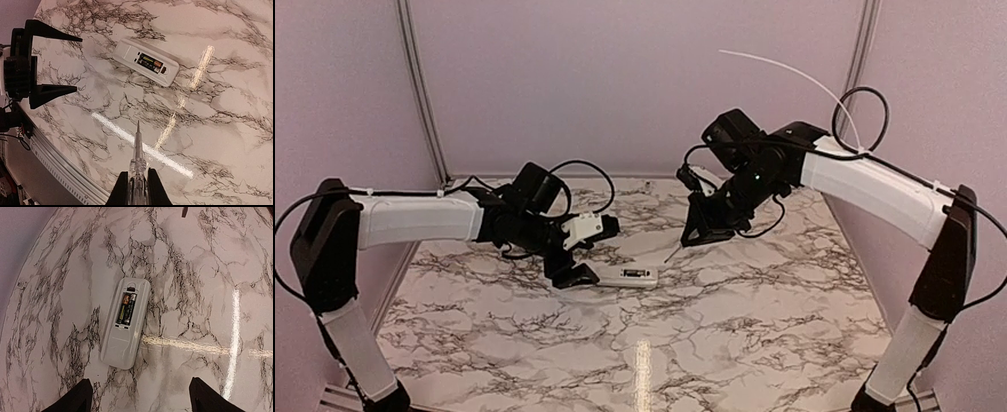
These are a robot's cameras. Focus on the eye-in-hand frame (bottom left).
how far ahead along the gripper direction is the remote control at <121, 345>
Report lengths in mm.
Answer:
about 88 mm
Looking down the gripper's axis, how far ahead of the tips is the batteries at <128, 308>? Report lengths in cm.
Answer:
about 12.1 cm
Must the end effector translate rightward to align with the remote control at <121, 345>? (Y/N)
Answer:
N
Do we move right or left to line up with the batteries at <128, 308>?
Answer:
left
